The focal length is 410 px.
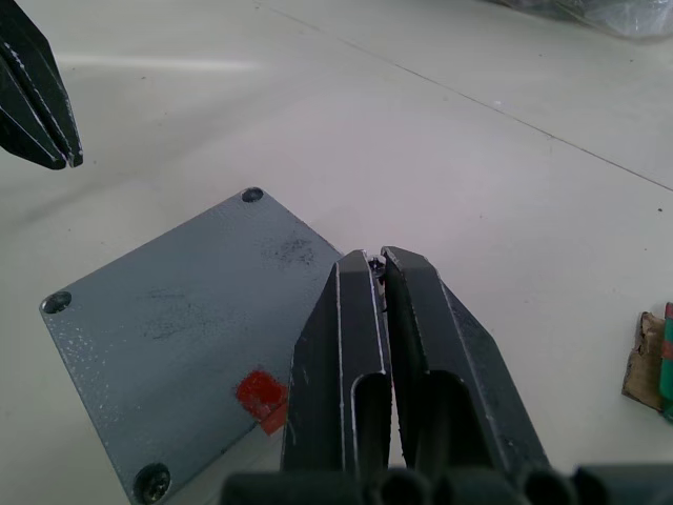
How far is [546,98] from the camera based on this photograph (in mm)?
272

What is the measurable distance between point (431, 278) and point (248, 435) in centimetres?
5.6

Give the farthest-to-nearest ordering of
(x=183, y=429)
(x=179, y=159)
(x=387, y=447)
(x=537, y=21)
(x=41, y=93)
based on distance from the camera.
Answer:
(x=537, y=21)
(x=179, y=159)
(x=41, y=93)
(x=183, y=429)
(x=387, y=447)

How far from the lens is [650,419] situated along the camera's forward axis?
13.1 cm

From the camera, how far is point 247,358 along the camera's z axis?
104 mm

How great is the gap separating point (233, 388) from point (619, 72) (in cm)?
34.2

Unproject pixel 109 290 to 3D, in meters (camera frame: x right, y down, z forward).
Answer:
(-0.067, 0.012, 0.120)

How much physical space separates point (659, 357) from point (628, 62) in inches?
10.23

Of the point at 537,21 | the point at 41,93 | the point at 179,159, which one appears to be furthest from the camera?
the point at 537,21

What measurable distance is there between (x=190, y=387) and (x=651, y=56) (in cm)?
38.8

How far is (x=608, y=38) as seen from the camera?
1.092ft

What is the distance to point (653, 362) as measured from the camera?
0.14m

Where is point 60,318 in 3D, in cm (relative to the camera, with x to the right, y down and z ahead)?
(-7.8, 1.9, 11.5)

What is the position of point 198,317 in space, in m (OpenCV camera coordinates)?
(-0.038, 0.018, 0.113)

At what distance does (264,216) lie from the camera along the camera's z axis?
0.14 metres

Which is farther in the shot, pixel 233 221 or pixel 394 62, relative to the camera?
pixel 394 62

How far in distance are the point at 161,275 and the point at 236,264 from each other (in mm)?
22

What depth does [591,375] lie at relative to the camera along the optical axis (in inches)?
5.59

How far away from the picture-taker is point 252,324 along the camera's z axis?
4.36 inches

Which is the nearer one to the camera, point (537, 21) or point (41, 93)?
point (41, 93)

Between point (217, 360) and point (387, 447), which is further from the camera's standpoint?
point (217, 360)

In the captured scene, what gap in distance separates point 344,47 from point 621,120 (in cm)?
20.7

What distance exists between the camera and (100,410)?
0.10 metres
